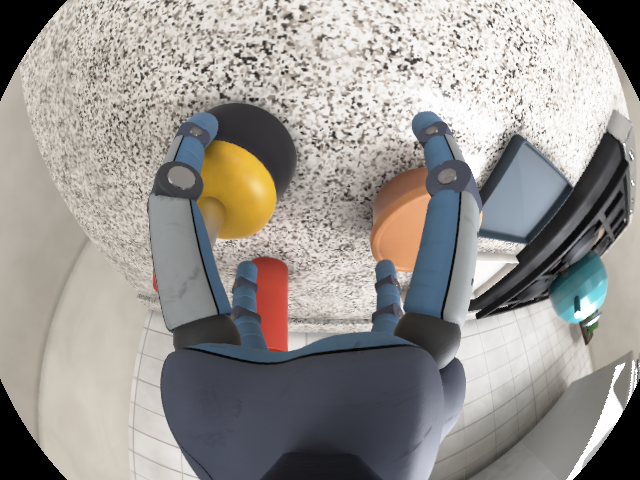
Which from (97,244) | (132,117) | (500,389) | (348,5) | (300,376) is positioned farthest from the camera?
(500,389)

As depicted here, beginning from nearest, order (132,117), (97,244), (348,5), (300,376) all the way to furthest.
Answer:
(300,376)
(348,5)
(132,117)
(97,244)

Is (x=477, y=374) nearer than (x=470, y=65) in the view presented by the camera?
No

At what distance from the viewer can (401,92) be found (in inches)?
4.74

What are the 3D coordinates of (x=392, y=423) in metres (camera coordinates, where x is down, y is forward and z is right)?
(0.026, 0.020, 0.010)

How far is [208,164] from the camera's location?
0.10 meters

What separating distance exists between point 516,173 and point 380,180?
17.5 cm

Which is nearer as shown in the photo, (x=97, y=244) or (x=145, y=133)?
(x=145, y=133)

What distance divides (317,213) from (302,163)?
0.197ft

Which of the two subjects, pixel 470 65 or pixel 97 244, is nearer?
pixel 470 65

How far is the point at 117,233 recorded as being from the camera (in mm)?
225

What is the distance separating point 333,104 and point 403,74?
5.8 cm

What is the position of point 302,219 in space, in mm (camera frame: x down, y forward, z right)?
(-22, 221, -19)

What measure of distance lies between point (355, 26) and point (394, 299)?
0.625ft

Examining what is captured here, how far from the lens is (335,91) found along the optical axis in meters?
0.12

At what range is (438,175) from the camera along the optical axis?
0.06 metres

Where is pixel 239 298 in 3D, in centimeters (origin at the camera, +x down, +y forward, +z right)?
(4.2, 13.8, -5.7)

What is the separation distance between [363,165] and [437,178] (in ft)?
0.39

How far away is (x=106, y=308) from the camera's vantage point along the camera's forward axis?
1.823ft

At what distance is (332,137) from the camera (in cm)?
15.2

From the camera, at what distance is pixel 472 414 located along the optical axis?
353 mm

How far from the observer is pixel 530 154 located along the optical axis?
136 millimetres

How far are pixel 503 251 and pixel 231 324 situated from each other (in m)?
0.43
